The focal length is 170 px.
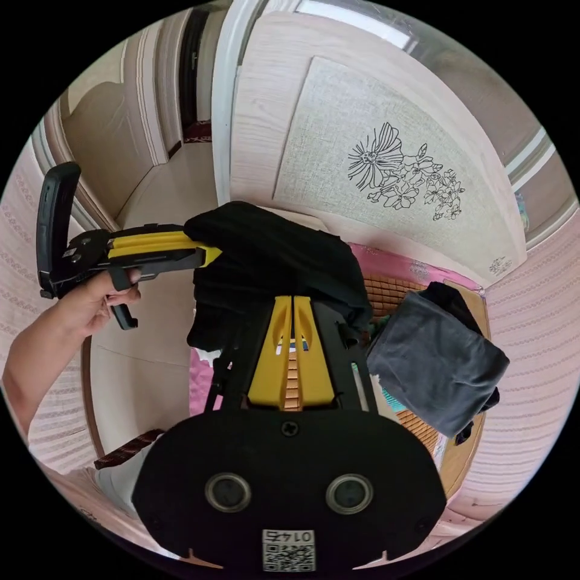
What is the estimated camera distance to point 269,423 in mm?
45

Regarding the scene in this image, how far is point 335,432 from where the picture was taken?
42 mm

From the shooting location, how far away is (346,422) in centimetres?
4.4

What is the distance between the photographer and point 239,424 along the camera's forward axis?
0.145ft

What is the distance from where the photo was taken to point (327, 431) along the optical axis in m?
0.042

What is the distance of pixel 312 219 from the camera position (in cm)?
38.5

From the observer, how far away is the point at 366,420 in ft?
0.146

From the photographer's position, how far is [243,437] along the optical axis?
1.59 inches

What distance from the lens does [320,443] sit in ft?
0.129
